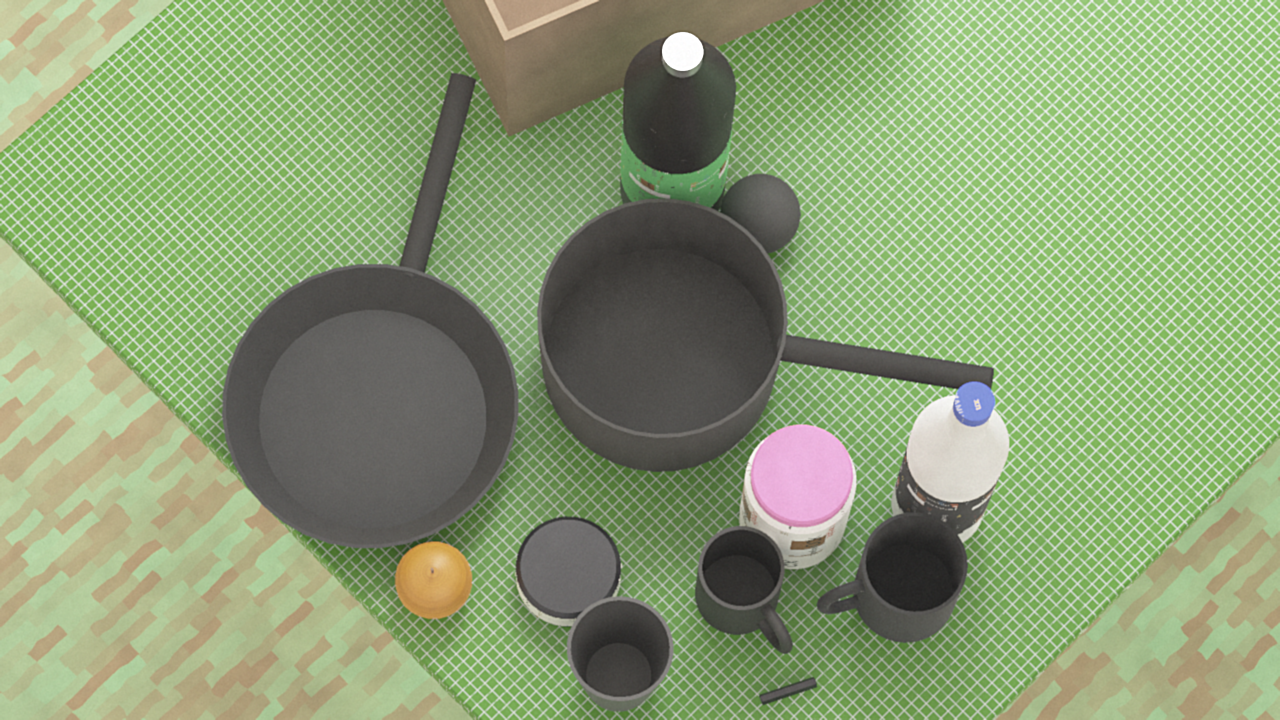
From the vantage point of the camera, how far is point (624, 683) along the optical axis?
311.6 centimetres

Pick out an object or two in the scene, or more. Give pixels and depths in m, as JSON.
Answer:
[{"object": "cup", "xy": [620, 652], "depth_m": 3.123}]

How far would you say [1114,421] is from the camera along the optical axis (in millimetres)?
3190

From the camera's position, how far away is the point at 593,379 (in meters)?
3.189

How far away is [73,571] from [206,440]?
0.889 meters

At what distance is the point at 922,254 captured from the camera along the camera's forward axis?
3.229 meters

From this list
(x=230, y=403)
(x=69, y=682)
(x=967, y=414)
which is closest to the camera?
(x=967, y=414)

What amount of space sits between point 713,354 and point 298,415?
34.4 centimetres

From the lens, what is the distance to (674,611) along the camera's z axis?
3138mm

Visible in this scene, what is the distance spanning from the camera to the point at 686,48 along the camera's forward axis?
294.5 cm

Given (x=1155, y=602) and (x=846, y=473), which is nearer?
(x=846, y=473)

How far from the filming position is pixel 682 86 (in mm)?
2967

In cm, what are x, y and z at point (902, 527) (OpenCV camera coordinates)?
(21.0, 13.4, 309.7)

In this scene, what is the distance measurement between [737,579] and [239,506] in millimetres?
1027

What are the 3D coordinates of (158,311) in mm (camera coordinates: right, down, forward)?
(-398, -40, 3203)

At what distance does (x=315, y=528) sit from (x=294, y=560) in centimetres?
91.4

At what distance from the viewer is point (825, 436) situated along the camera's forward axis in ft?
9.958

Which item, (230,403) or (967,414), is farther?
(230,403)
